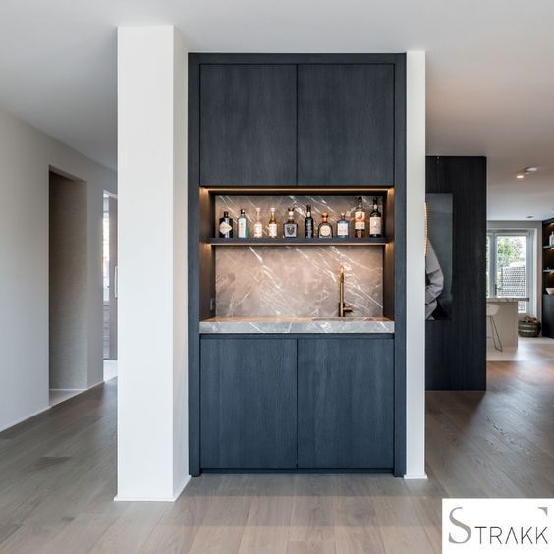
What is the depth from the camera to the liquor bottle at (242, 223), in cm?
379.9
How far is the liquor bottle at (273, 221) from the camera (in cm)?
380.1
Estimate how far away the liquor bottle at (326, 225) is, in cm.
379.5
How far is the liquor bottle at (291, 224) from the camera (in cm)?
380.5
